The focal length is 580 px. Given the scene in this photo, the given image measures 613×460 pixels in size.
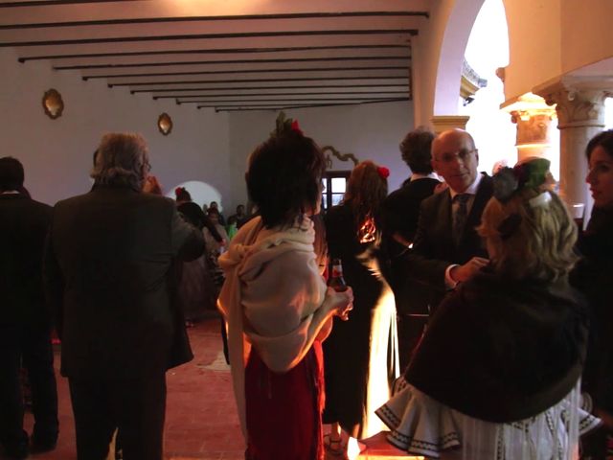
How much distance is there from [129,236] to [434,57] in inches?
174

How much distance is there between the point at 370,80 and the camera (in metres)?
10.3

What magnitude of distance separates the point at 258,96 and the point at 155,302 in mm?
10002

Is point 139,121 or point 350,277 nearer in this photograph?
point 350,277

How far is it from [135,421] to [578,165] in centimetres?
246

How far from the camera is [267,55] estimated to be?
789 centimetres

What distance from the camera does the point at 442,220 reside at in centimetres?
241

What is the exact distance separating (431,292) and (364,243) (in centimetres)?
40

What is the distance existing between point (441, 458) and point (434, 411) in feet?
0.41

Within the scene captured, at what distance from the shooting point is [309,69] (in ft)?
29.5

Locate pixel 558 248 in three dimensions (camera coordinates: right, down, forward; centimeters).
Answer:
(59, 4, 136)

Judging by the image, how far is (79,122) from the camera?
9.05 metres

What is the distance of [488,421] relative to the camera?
141 cm

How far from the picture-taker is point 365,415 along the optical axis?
2.85 meters

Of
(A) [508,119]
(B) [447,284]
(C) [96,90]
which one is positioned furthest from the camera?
(A) [508,119]

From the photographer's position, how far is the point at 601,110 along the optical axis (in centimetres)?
295

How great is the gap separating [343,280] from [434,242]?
1.47 ft

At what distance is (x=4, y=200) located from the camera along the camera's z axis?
2.90 meters

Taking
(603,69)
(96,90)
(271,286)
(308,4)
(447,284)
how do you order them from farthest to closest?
1. (96,90)
2. (308,4)
3. (603,69)
4. (447,284)
5. (271,286)

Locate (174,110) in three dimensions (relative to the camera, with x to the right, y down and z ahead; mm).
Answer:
(-2725, -2467, 12102)

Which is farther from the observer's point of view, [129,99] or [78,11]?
[129,99]

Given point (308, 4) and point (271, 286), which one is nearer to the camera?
point (271, 286)

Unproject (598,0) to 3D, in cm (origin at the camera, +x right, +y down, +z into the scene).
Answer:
(119, -94, 239)
